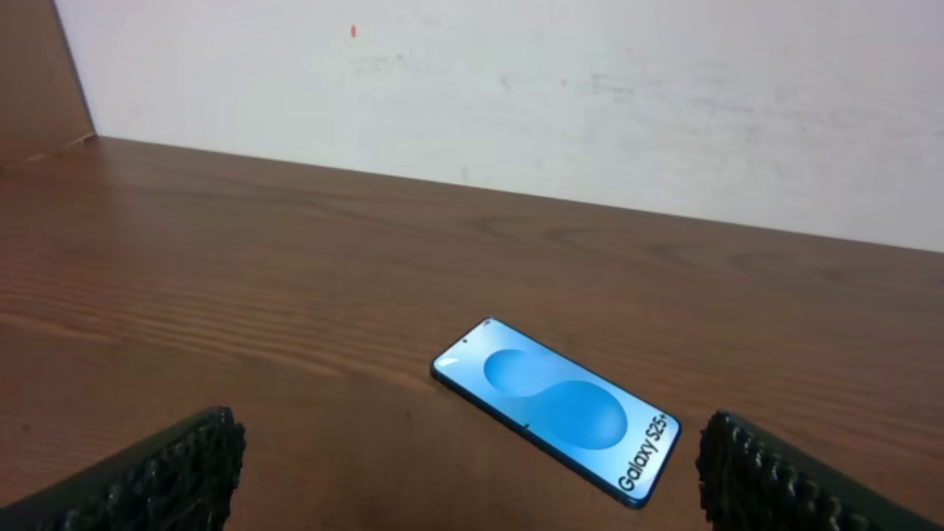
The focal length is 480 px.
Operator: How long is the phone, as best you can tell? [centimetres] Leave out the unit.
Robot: 15.5
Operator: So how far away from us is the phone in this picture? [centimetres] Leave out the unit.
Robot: 29.5
